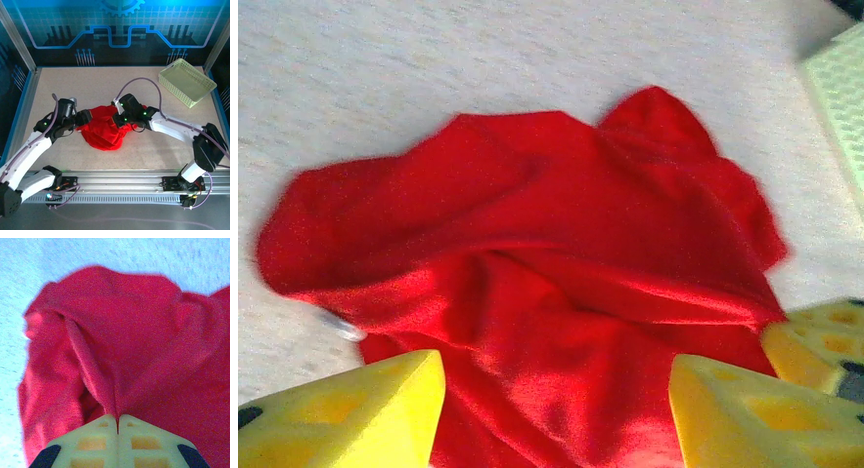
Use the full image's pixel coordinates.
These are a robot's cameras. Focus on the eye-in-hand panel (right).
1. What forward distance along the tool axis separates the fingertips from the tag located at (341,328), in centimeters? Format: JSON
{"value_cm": 9.6}
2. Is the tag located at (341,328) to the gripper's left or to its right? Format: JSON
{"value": "left"}
